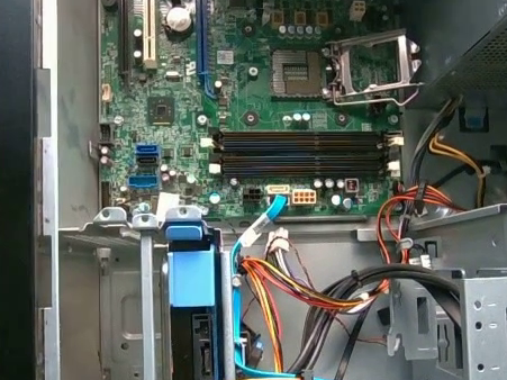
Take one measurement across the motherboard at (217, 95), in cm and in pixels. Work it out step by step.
Actual size ~ 24.2 cm
Opposite edges: (100, 95), (394, 95)
Apparent size = 394 - 100 = 294 px
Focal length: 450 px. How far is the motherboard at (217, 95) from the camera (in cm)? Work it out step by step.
Distance = focal length * actual size / apparent size = 450 * 24.2 / 294 = 37.0 cm
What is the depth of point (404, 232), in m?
0.358
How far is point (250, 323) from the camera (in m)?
0.378
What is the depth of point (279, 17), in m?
0.374
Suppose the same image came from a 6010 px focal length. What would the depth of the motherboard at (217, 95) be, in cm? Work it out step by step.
Distance = focal length * actual size / apparent size = 6010 * 24.2 / 294 = 494.7 cm
